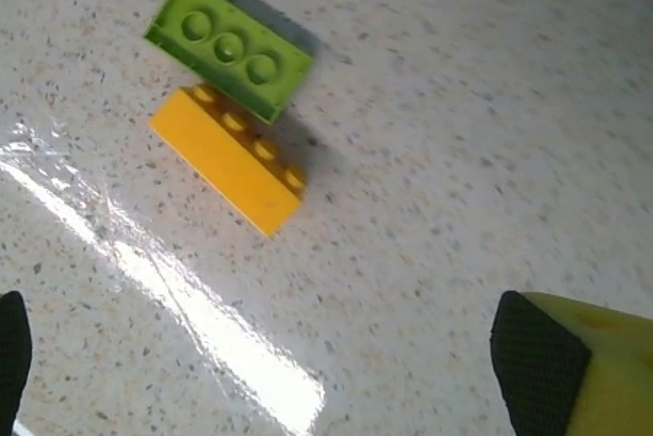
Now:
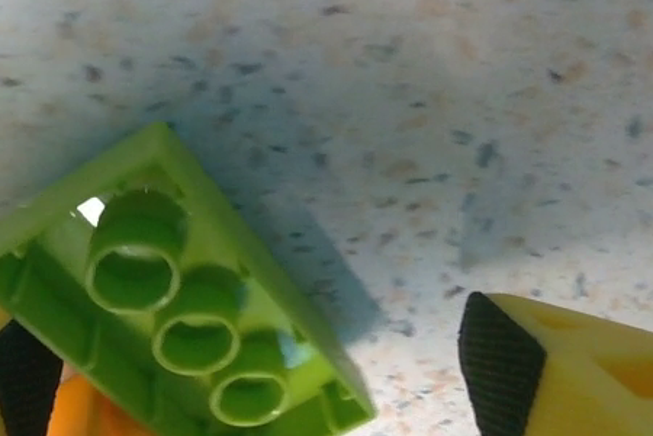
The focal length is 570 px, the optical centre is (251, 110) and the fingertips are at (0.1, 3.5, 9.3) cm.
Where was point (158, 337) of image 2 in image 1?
[212, 48]
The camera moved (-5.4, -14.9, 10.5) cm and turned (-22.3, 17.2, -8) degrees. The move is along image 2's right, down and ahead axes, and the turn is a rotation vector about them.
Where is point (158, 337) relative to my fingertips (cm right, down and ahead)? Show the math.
Same point in image 1: (212, 48)
Lens distortion: small
With the camera's turn undone = (212, 48) rotated by (22.3, -17.2, 8) degrees = (40, -235)
Disparity in y = -235 - 337 = -572 px
Pixels from centre = -235 - 110 = -345 px
Depth = (focal length * move down - pixels from centre * move ahead) / disparity = (570 * (-14.9) - (-345) * 10.5) / (-572) = (-8493 - (-3622.5)) / (-572) = -4870.5 / (-572) = 8.5 cm
Right of the camera = (x - centre x) * depth / focal length = (158 - 251) * 8.5 / 570 = -1.4 cm
Down from the camera = (y - centre y) * depth / focal length = (337 - 110) * 8.5 / 570 = 3.4 cm
From the fingertips = (right, down, depth) - fingertips = (-1.4, 3.4, 8.5) - (0.1, 3.5, 9.3) = (-1.5, -0.1, -0.8) cm
Between the fingers? yes
